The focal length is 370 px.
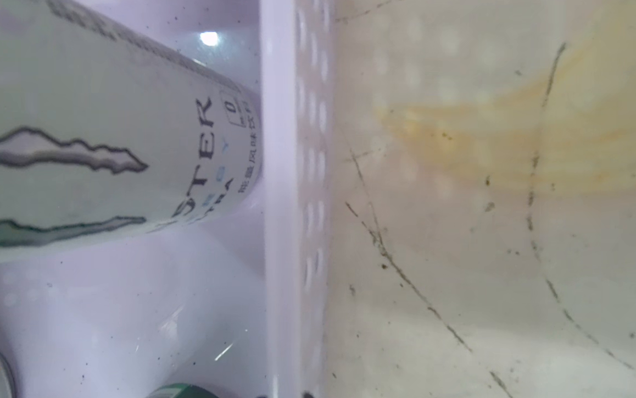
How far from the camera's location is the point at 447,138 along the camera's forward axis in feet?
0.44

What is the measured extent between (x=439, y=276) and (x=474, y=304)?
1.4cm

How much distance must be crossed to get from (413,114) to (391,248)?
4.5 cm

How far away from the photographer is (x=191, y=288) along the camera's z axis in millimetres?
159

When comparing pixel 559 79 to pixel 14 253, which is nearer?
pixel 14 253

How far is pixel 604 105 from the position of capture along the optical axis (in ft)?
0.40

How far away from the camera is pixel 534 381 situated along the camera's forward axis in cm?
13.0

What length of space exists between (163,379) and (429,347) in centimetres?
11.8

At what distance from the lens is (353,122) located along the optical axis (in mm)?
141

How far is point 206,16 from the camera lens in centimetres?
14.9

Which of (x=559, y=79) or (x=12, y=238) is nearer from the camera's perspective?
(x=12, y=238)

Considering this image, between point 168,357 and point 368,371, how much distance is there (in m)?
0.09

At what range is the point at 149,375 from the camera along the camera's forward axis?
6.54 inches

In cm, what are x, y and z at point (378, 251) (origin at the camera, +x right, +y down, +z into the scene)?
(2.2, 1.8, 14.0)

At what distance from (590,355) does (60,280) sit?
22.5 cm

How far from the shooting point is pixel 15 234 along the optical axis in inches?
2.31

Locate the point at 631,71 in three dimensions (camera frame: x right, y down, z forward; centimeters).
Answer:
(9.2, -3.5, 12.1)

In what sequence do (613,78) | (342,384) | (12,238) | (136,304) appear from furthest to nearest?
(136,304)
(342,384)
(613,78)
(12,238)

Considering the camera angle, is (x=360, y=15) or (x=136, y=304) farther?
(x=136, y=304)

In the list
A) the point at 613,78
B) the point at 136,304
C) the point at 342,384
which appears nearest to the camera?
the point at 613,78

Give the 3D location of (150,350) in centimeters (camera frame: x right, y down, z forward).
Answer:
(-7.9, 6.7, 16.5)

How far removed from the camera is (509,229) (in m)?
0.13

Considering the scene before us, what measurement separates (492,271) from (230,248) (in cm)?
9.8
